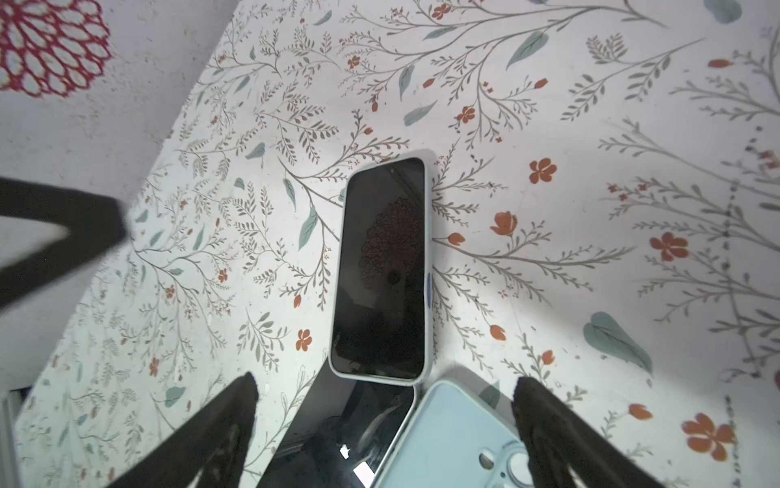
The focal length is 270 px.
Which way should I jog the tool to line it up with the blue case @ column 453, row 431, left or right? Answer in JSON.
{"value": "right"}
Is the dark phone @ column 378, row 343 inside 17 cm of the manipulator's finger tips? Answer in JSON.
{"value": true}
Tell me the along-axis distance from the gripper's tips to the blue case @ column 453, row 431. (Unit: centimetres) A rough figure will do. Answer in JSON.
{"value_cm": 4}
